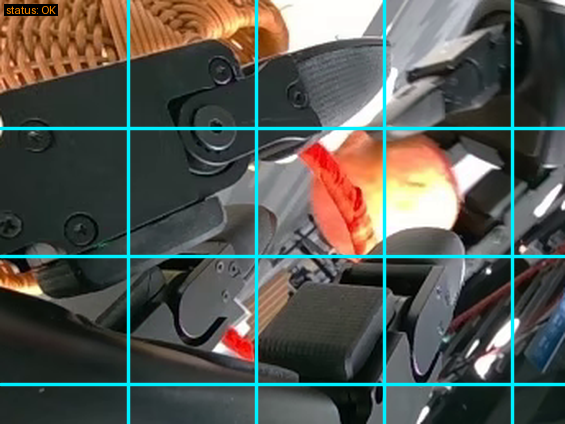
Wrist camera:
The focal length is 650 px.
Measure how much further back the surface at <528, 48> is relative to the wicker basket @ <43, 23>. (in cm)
Something like 8.3 cm.
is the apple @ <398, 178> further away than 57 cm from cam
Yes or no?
no
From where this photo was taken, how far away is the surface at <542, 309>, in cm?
Somewhere near 465.4 cm.
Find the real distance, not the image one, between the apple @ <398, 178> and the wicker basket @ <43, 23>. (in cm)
It's about 15.0 cm.
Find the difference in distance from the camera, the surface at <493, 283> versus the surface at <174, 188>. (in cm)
Approximately 532.8 cm.
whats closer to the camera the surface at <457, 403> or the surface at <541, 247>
The surface at <457, 403> is nearer the lens.
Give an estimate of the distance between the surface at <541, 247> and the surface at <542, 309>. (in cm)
Straight line: 83.4 cm.
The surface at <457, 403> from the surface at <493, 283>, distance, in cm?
128.9 cm
